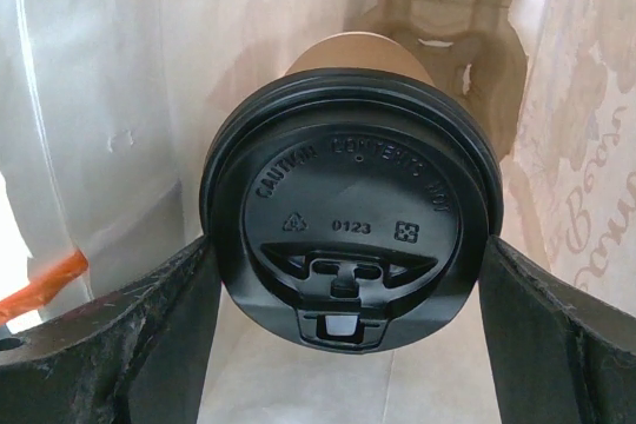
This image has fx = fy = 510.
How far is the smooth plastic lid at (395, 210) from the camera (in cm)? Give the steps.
Physical size: about 8.0 cm
Opposite edges: (201, 210), (501, 210)
Apparent size = 501 - 201 = 300 px
Distance from the camera = focal length * physical size / apparent size = 510 * 8.0 / 300 = 13.6 cm
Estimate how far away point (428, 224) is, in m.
0.13
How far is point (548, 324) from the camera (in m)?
0.09
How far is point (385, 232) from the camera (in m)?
0.14
